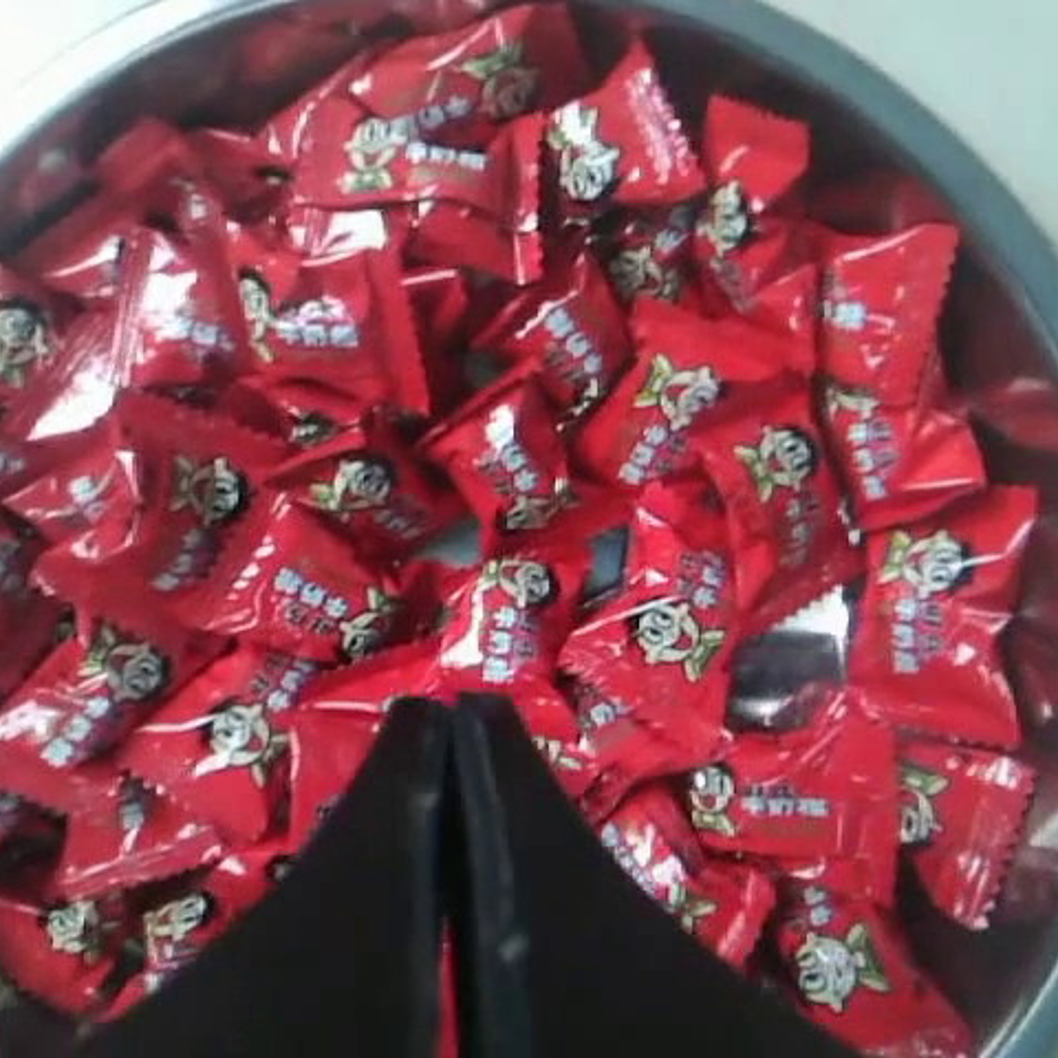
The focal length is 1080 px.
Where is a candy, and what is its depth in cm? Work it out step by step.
Location: (942, 574)
Endpoints: (932, 732), (947, 510)
Apparent size = √((947 - 932)² + (732 - 510)²) = 223 px
Actual size ≈ 4.0 cm
Distance from the camera = focal length · actual size / apparent size = 1080 · 4.0 / 223 = 19.4 cm
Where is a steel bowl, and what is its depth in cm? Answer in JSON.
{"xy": [1030, 364], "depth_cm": 17.5}
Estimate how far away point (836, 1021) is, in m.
0.18
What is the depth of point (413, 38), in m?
0.19
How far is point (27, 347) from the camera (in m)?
0.21
